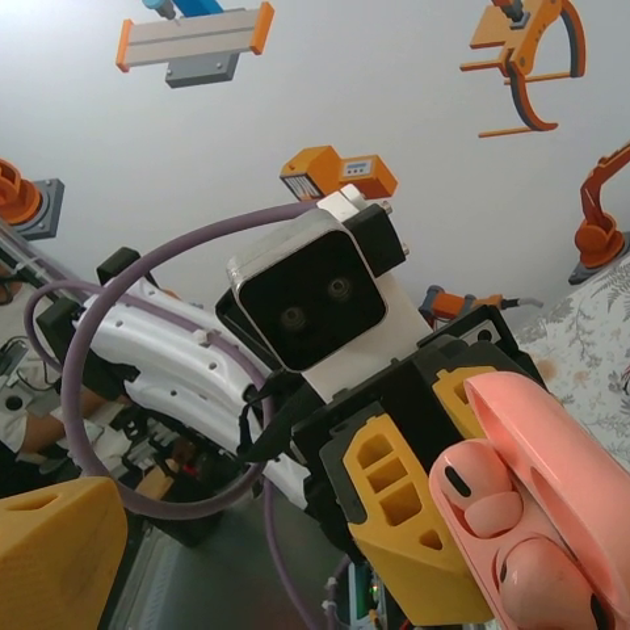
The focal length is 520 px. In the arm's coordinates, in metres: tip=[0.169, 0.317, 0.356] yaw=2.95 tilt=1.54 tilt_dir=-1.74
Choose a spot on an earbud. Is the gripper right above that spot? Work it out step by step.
Earbud: pixel (545, 593)
Spot straight below the gripper: (467, 584)
Gap right in the picture ≈ 0.016 m
Gap up in the picture ≈ -0.011 m
Picture right, in the arm's axes = (cos(yaw), sin(yaw)) = (cos(2.95), sin(2.95)) = (-0.982, 0.190)
Picture up, in the arm's axes = (-sin(yaw), cos(yaw)) = (-0.190, -0.982)
Move = gap right · picture right + gap up · picture up = 0.016 · (-0.982, 0.190) + (-0.011) · (-0.190, -0.982) = (-0.014, 0.014) m
New position = tip + move = (0.169, 0.317) + (-0.014, 0.014) = (0.155, 0.331) m
Distance to move = √((-0.014)² + 0.014²) = 0.01980 m
Lined up (within 0.02 m)? 0.01980 < 0.02, so yes
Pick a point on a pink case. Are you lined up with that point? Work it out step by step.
Pink case: pixel (592, 505)
Spot straight below the gripper: (467, 584)
Gap right in the picture ≈ 0.032 m
Gap up in the picture ≈ -0.006 m, after correcting for the viewing angle (in raw pixels, the point is above the landing spot)
Picture right, in the arm's axes = (cos(yaw), sin(yaw)) = (cos(2.95), sin(2.95)) = (-0.982, 0.190)
Picture up, in the arm's axes = (-sin(yaw), cos(yaw)) = (-0.190, -0.982)
Move = gap right · picture right + gap up · picture up = 0.032 · (-0.982, 0.190) + (-0.006) · (-0.190, -0.982) = (-0.030, 0.012) m
New position = tip + move = (0.169, 0.317) + (-0.030, 0.012) = (0.139, 0.329) m
Distance to move = √((-0.030)² + 0.012²) = 0.032 m
Lined up (within 0.02 m)? 0.032 ≥ 0.02, so no
